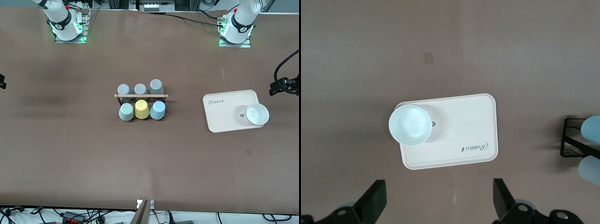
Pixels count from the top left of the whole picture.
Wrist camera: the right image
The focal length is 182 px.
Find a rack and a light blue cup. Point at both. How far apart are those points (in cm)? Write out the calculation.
Rack: at (577, 143), depth ≈ 52.1 cm
Light blue cup: at (591, 129), depth ≈ 48.2 cm
Difference across the image ≈ 4.8 cm
Depth difference = 52.1 - 48.2 = 3.9 cm
Total distance = √(difference across the image² + depth difference²) = √(4.8² + 3.9²) = 6.2 cm
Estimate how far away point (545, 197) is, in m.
0.63
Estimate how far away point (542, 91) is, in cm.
55.9
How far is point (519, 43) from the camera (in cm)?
52.9
